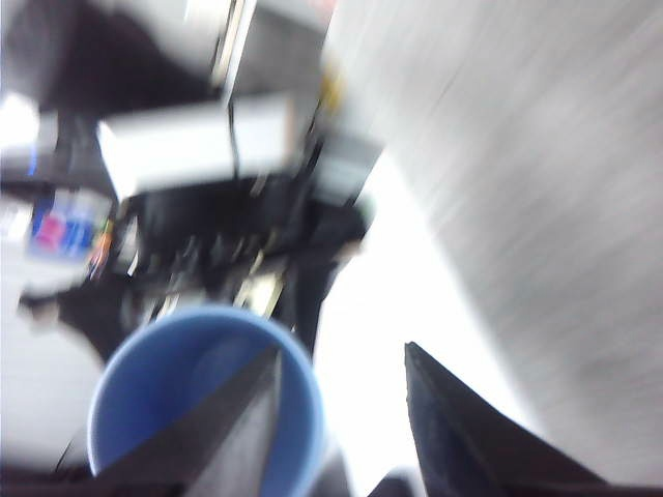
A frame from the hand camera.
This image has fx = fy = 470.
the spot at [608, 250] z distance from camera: 9.5 inches.
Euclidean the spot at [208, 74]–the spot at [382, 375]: 11.4 inches.
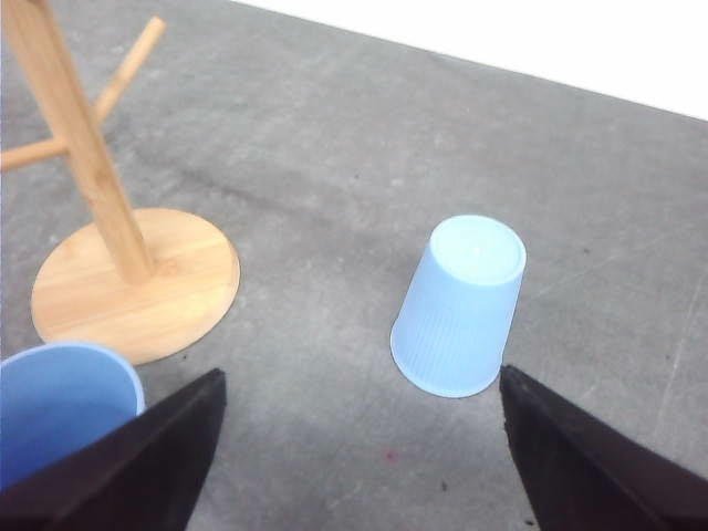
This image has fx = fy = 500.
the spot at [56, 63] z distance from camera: 9.7 inches.
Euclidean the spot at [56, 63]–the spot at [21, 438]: 7.3 inches.
